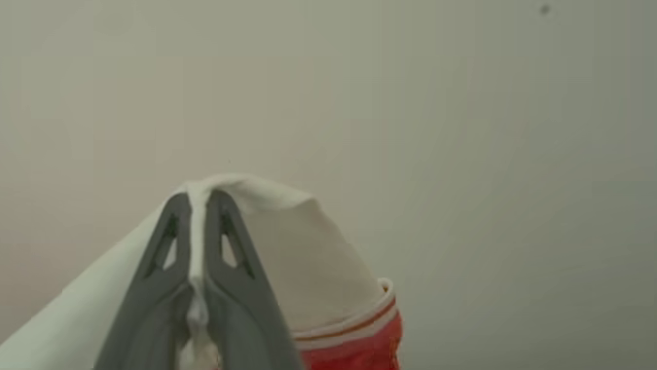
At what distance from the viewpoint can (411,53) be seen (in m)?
0.357

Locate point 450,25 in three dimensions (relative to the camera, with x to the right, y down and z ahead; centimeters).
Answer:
(8.0, -10.9, 35.4)

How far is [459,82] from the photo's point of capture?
0.369 m

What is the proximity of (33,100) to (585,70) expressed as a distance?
1.339ft

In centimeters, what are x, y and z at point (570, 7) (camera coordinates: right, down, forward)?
(15.7, -11.8, 35.9)

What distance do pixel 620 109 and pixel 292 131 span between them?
0.235 meters

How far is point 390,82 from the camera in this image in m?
0.363

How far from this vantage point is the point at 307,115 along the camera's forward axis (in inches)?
14.29

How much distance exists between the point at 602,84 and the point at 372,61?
6.35 inches

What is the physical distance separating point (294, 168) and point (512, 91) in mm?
163

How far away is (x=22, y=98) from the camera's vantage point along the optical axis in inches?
13.45

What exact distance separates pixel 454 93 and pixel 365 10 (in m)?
0.088

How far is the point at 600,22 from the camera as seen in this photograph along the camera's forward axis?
1.197ft

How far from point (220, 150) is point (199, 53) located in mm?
74

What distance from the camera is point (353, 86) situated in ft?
1.183

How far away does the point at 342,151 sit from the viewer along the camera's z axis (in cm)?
38.1

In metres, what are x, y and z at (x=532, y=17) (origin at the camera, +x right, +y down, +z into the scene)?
(0.134, -0.113, 0.358)

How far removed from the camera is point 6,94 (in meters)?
0.339
